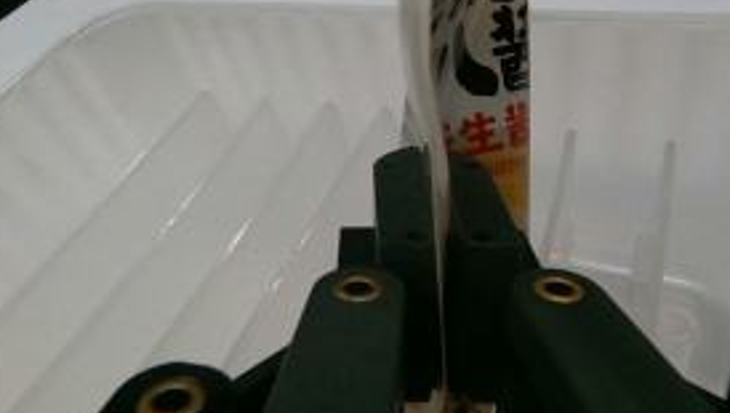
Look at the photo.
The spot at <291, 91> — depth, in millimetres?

It's 193mm away.

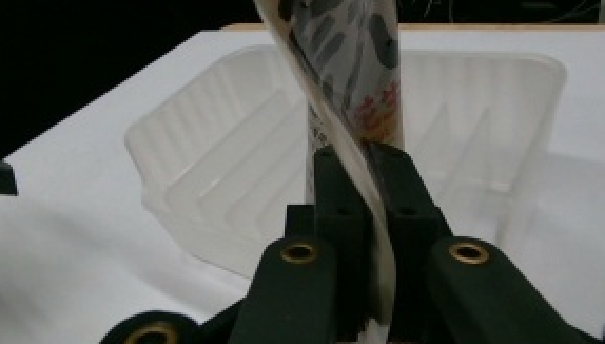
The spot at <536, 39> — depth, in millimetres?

It's 433mm away.

